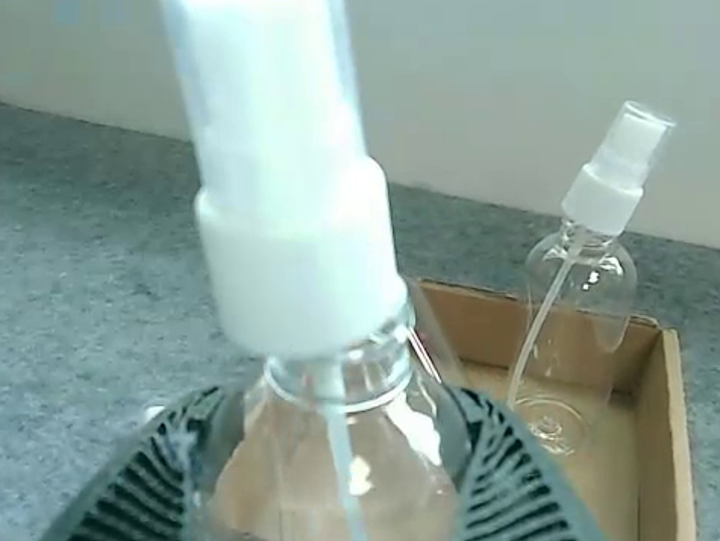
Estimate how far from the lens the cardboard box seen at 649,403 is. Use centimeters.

~29.0 cm

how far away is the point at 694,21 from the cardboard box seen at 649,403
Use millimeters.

~228 mm

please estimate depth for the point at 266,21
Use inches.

~2.9 in

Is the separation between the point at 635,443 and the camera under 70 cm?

yes

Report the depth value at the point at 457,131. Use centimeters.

~47.6 cm

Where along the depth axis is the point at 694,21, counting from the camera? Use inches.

~15.1 in

